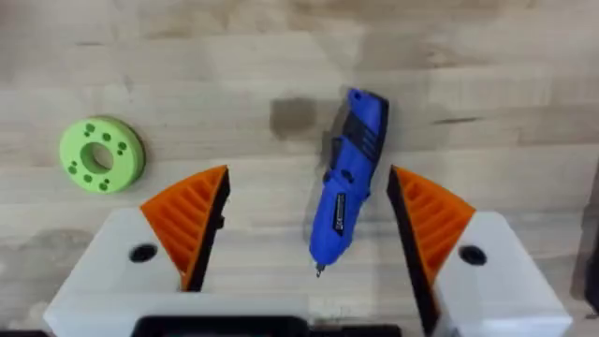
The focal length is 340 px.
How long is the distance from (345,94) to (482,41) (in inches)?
5.96

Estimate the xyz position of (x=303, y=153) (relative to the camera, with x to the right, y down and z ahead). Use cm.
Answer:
(0.0, -1.2, 40.0)

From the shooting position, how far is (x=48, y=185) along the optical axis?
42.4 cm

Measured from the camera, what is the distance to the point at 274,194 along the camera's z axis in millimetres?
416

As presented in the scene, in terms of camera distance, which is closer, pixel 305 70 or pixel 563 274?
pixel 305 70

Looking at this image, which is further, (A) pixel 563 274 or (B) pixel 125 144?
(A) pixel 563 274

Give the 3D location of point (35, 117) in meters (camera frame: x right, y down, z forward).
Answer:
(-0.314, -0.054, 0.399)

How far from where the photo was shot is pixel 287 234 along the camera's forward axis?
1.416 ft

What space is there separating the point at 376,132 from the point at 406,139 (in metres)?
0.054

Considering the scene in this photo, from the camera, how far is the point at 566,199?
1.331 feet

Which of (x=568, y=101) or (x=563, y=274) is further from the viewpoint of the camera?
(x=563, y=274)

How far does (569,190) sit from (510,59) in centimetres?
17.5

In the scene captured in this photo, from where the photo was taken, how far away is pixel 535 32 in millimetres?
354

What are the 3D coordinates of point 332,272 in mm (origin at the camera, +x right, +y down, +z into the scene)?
(38, 142, 446)

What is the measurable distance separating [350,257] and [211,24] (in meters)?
0.321

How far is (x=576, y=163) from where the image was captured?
39.2cm

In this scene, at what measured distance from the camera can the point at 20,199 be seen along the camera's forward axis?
17.00 inches

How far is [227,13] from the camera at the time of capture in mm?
360

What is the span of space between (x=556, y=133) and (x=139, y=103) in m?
0.472

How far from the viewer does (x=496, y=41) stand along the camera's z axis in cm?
35.8

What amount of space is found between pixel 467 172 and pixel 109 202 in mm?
438
